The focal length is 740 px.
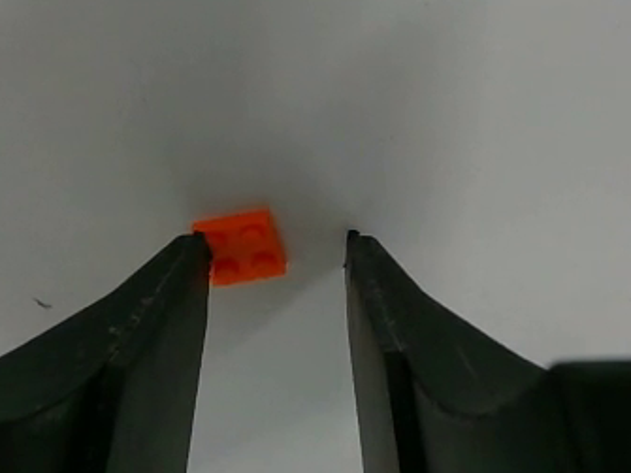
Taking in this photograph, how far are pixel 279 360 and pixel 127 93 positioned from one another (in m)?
0.08

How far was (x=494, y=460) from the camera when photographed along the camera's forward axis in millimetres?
49

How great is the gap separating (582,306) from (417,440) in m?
0.11

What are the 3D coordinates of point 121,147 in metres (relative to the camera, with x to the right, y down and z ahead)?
(-0.036, -0.016, 0.135)

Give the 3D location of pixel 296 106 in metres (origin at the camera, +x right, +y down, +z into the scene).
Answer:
(-0.003, -0.023, 0.130)

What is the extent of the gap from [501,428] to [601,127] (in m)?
0.10

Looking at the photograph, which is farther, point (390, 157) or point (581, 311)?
point (581, 311)

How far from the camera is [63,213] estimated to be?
0.15 meters

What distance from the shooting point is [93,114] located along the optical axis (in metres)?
0.13

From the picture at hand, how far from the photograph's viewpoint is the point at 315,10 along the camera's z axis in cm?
11.8

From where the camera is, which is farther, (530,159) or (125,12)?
(530,159)

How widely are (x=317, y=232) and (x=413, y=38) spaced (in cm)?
4.6

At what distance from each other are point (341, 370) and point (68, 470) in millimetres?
115

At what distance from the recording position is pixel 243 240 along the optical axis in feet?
0.48

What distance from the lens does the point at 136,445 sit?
0.10 meters

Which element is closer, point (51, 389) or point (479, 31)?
point (51, 389)

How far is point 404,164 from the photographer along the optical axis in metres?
0.14

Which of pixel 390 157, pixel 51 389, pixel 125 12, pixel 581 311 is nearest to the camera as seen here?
pixel 51 389

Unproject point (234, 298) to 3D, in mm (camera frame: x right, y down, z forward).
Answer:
(-18, 13, 163)

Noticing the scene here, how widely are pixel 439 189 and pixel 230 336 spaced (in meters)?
0.06

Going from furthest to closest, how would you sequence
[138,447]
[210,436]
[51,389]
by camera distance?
[210,436] > [138,447] > [51,389]

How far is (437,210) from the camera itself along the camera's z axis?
0.15 meters

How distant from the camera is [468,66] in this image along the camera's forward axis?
12.5 centimetres
